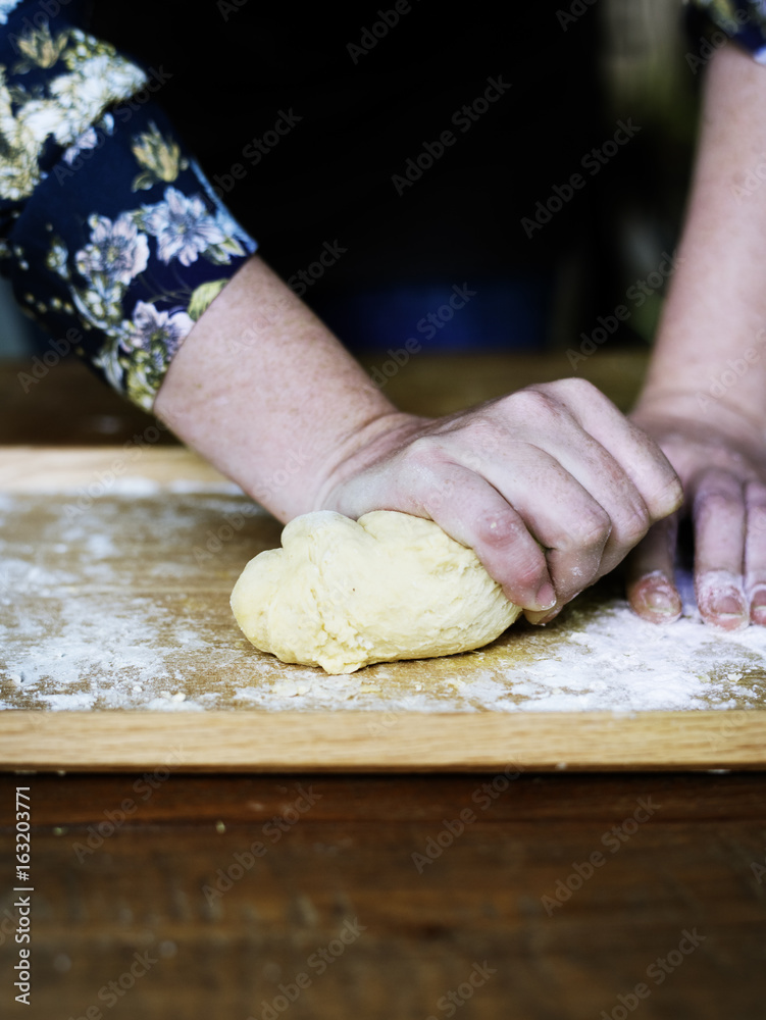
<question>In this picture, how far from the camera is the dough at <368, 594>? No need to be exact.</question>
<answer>about 61 centimeters</answer>
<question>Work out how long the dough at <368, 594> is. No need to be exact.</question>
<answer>about 14 centimeters</answer>
